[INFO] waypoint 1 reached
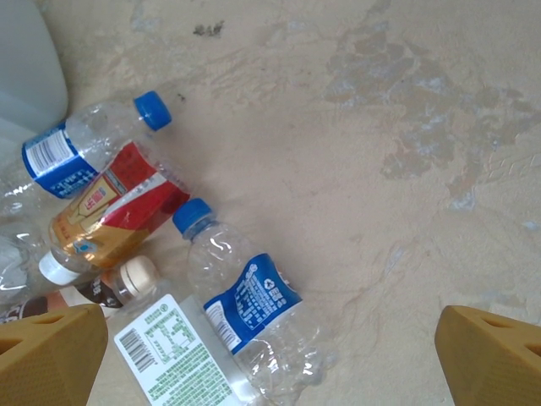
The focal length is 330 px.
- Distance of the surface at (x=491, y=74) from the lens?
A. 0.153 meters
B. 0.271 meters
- B.
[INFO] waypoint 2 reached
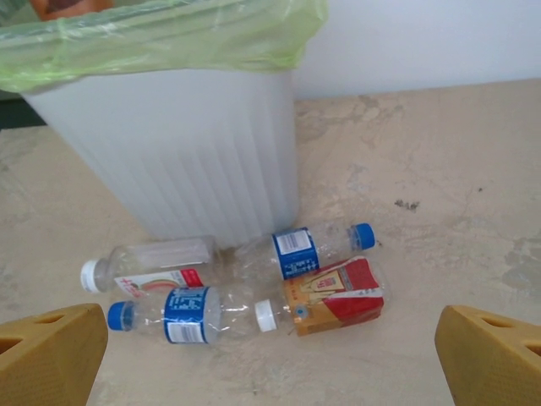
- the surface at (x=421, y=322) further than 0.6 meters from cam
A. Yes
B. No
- B.
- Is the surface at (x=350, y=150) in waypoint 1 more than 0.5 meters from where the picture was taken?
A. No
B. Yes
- A.
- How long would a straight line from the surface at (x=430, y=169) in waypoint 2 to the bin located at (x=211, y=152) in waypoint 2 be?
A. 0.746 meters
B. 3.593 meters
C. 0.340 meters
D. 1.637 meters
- C.
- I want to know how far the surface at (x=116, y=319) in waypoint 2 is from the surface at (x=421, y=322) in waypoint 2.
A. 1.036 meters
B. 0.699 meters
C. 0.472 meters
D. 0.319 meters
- D.
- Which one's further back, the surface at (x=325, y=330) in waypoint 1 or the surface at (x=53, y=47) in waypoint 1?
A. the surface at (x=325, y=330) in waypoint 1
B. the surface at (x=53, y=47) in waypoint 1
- B.
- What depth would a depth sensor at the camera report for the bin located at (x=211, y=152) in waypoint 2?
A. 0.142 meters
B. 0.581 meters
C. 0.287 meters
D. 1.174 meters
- C.
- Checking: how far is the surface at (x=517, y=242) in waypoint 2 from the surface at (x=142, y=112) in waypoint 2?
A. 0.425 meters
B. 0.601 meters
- A.
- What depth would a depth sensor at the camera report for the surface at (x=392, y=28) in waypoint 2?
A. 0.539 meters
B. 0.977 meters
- A.
